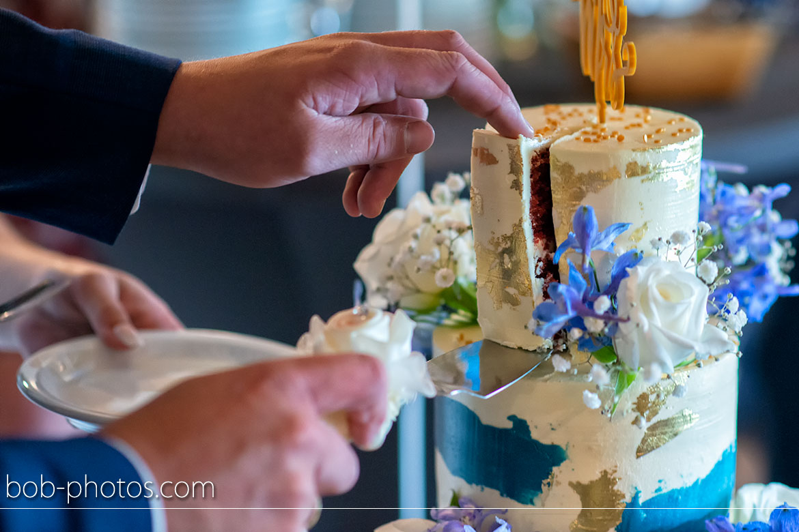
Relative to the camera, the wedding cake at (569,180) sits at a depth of 56 cm.
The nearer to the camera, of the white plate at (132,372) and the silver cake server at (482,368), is the silver cake server.
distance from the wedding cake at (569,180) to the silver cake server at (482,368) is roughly 10 cm
